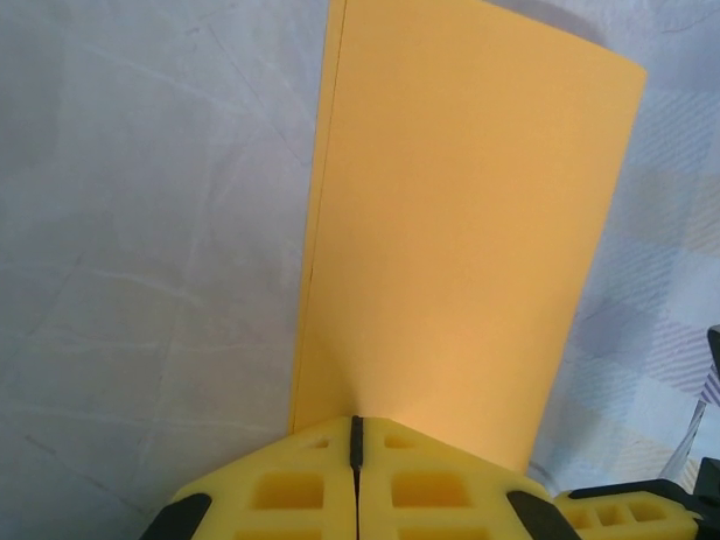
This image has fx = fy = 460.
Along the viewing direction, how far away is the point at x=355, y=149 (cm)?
7.2 centimetres.
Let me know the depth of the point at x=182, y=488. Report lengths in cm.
6.9 centimetres.
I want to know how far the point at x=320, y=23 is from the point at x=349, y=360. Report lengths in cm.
5.6 centimetres.
